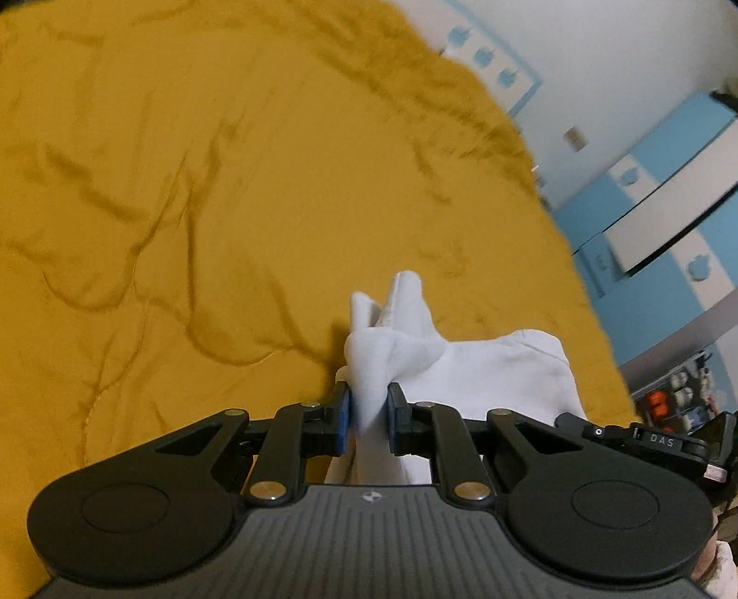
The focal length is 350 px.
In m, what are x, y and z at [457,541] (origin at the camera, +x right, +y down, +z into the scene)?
(0.015, 0.040, 0.046)

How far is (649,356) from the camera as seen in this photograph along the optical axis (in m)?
1.285

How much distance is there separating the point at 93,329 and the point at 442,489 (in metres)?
0.180

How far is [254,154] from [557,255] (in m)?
0.828

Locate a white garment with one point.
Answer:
[490, 368]

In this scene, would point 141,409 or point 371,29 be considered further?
point 371,29

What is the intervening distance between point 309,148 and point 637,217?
76.43 inches

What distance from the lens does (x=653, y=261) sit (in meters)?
1.324

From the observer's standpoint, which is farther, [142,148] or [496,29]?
[496,29]

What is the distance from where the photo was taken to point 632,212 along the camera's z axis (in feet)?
4.953

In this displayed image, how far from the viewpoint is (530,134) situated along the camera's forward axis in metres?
1.677

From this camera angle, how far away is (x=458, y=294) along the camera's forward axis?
1.256 ft

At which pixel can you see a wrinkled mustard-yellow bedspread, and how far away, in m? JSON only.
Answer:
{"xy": [182, 205], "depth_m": 0.218}

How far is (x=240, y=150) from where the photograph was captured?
29.0cm

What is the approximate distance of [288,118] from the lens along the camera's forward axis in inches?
15.14

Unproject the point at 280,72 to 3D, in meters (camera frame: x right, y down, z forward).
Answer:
(-0.145, -0.376, 0.471)

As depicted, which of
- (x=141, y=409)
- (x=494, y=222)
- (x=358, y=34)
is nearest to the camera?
(x=141, y=409)

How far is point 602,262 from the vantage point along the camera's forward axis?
1.624 meters

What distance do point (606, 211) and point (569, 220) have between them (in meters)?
0.275
